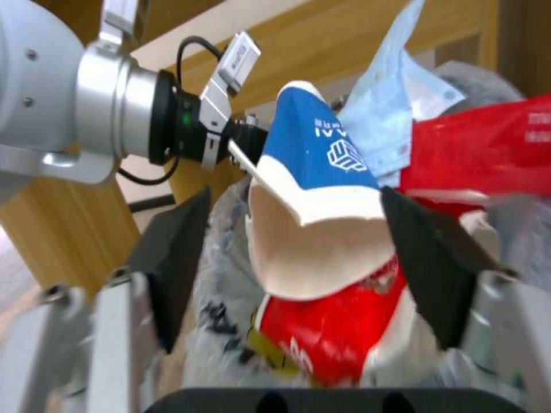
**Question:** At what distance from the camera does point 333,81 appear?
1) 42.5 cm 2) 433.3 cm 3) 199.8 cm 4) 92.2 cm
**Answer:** 1)

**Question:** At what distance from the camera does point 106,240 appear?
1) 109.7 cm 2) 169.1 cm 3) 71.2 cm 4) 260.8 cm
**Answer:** 1)

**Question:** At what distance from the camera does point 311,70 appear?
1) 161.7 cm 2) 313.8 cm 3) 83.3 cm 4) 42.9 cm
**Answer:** 4)

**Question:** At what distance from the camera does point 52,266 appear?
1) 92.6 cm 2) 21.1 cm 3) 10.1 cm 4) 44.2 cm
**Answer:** 1)

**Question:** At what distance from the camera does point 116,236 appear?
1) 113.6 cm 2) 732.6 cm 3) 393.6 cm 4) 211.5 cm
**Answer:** 1)

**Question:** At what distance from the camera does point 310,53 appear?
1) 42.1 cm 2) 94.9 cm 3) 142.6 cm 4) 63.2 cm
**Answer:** 1)

